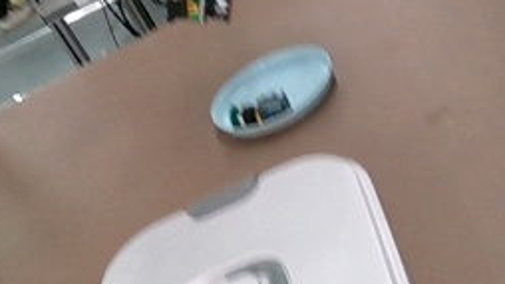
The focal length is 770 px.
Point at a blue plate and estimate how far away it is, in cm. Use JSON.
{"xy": [277, 90], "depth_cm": 108.0}
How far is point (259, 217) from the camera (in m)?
0.821
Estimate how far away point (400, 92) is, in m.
0.959
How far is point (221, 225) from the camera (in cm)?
84.3
